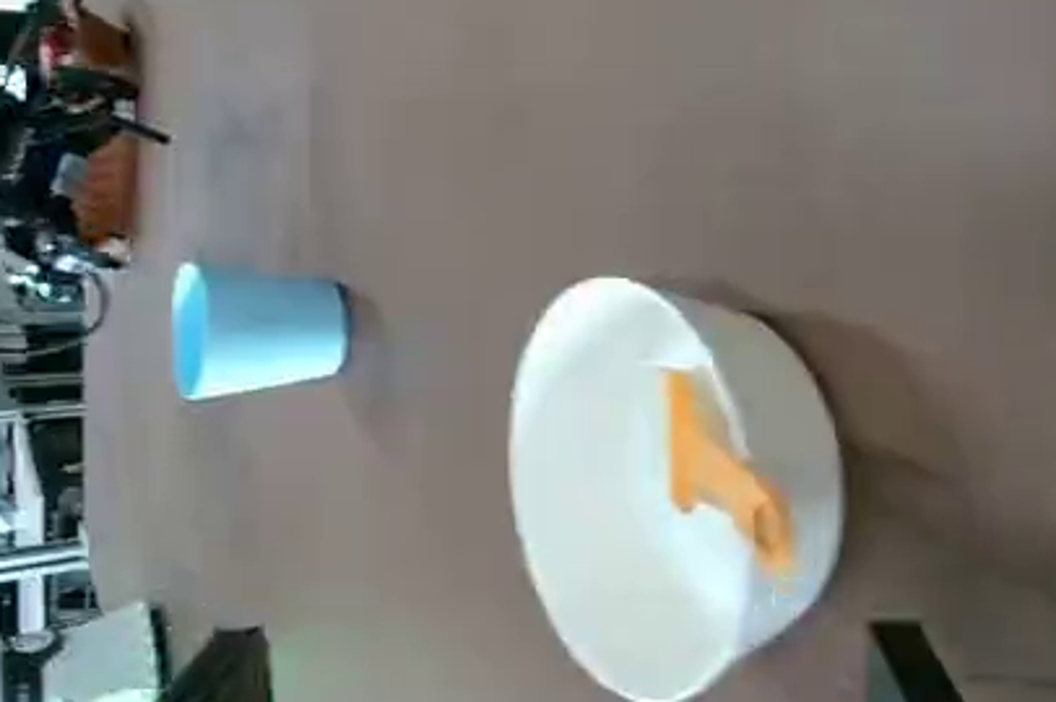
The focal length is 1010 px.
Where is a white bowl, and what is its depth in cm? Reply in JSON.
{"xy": [656, 596], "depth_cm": 30.9}
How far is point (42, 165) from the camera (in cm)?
70.1
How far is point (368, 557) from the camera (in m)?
0.576
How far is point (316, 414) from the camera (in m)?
0.644
